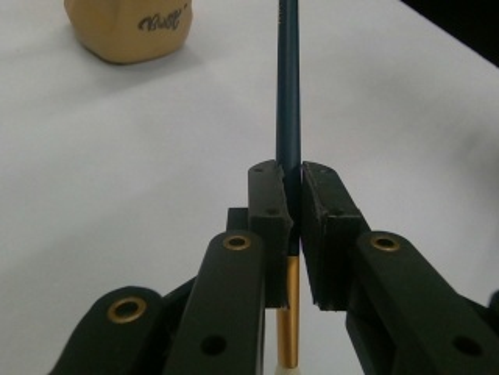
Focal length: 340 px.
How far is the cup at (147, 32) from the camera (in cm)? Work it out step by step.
Real size: about 7.5 cm
Opposite edges: (75, 32), (187, 32)
Size in pixels = 187 - 75 = 112 px
Distance = focal length * real size / size in pixels = 340 * 7.5 / 112 = 22.8 cm
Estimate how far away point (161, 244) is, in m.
0.17
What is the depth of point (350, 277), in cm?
7.9
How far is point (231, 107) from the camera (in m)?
0.25
